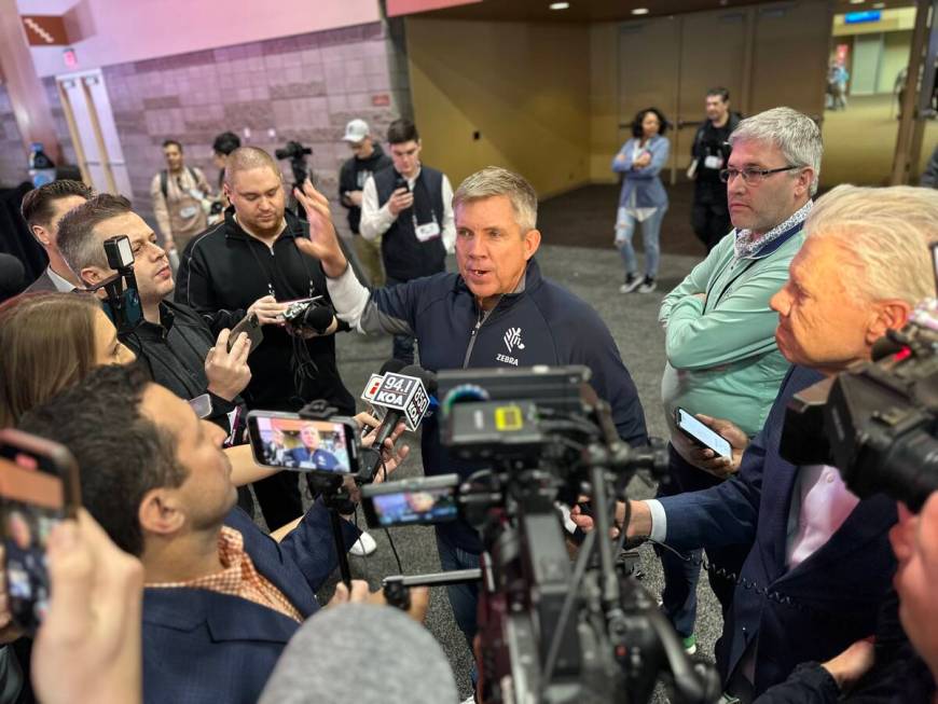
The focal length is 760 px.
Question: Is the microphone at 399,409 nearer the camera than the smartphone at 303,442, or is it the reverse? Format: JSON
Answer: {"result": "smartphone"}

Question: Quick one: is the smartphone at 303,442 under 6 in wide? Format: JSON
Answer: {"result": true}

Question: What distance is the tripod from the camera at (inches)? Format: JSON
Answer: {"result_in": 41.0}

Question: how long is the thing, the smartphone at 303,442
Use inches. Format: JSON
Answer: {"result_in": 5.8}

